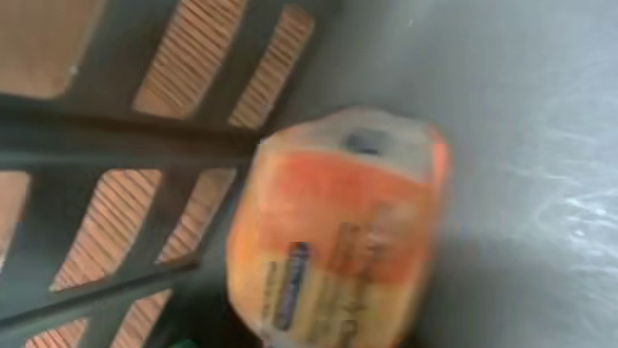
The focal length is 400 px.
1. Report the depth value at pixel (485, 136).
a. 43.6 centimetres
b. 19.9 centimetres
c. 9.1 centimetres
c
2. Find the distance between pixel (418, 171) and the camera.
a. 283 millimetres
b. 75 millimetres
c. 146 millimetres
b
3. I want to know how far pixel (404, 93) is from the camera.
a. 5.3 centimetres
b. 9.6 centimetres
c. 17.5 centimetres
b
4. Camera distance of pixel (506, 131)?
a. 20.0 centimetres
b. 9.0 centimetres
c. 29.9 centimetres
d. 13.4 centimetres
b
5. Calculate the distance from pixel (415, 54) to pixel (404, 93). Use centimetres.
0.9 centimetres
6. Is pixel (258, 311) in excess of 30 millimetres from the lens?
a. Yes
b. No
a
